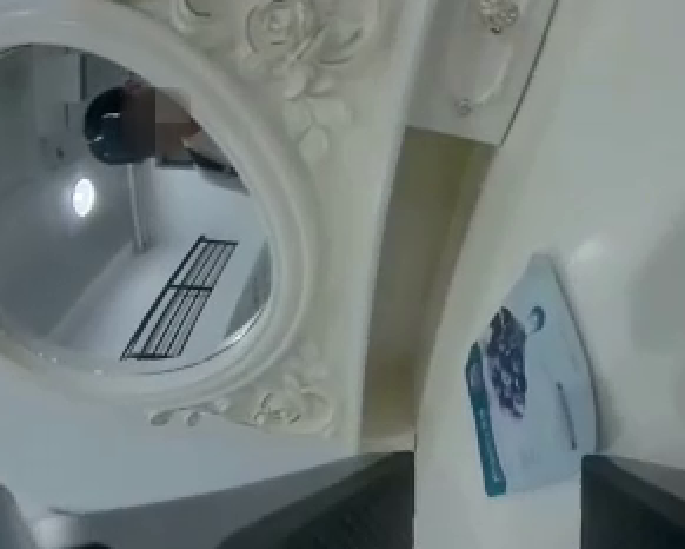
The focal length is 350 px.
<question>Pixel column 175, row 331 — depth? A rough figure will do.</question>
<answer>428 cm.</answer>
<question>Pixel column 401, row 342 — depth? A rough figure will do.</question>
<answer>47 cm.</answer>
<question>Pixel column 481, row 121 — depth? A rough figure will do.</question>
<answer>23 cm.</answer>
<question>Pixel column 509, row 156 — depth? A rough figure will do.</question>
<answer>24 cm.</answer>
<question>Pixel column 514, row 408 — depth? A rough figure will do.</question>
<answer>20 cm.</answer>
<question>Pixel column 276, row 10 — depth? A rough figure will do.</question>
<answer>29 cm.</answer>
